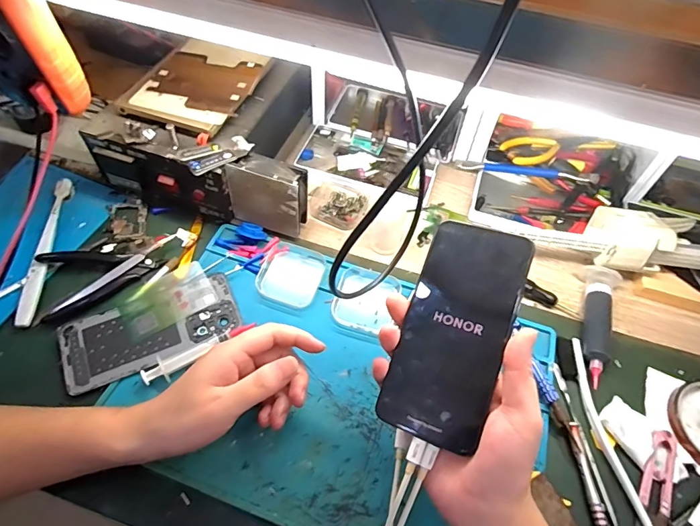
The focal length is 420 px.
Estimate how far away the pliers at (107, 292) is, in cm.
43.6
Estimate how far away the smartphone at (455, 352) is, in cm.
30.7
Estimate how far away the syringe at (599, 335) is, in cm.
43.1
